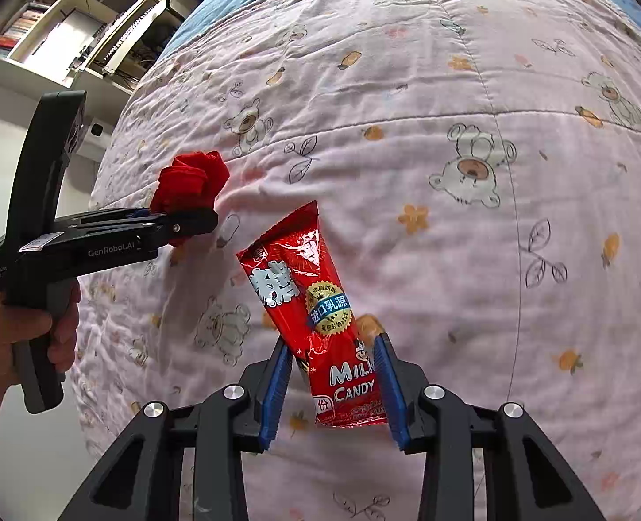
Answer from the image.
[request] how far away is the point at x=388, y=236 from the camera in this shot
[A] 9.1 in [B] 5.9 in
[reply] B
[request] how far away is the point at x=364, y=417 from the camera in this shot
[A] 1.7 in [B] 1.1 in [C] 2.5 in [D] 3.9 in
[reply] D
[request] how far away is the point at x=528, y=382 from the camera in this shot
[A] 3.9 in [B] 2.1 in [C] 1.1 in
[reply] A
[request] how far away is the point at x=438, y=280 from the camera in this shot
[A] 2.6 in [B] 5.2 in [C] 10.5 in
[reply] B
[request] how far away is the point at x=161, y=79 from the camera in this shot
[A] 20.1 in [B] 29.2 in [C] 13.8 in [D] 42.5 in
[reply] C
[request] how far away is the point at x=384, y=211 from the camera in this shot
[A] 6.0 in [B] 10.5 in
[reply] A
